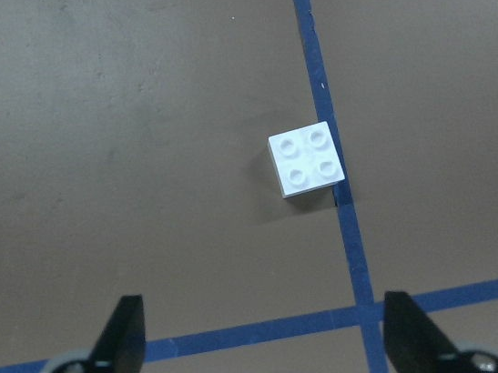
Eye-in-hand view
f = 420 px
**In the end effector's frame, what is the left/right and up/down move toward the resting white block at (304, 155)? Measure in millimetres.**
Move the gripper 26 mm to the right and 51 mm up.

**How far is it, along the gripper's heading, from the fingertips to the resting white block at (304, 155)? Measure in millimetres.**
63 mm from the fingertips.

